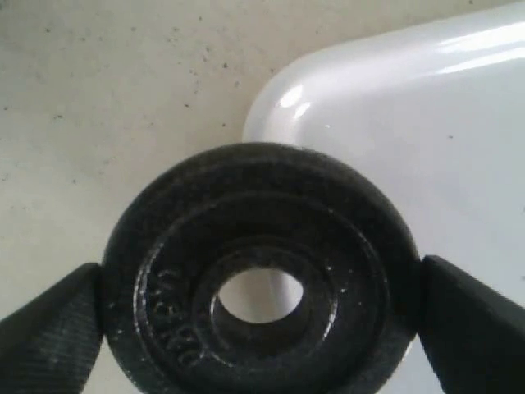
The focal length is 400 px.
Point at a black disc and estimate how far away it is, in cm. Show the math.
Location: (238, 208)
Endpoints: (103, 268), (418, 268)
Apparent span = 418 − 103 = 315 px
Real span ≈ 7.7 cm
Distance = focal length × real span / apparent span = 400 × 7.7 / 315 = 9.8 cm
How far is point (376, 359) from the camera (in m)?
0.10
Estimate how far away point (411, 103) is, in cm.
13.6
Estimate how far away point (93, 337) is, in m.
0.10
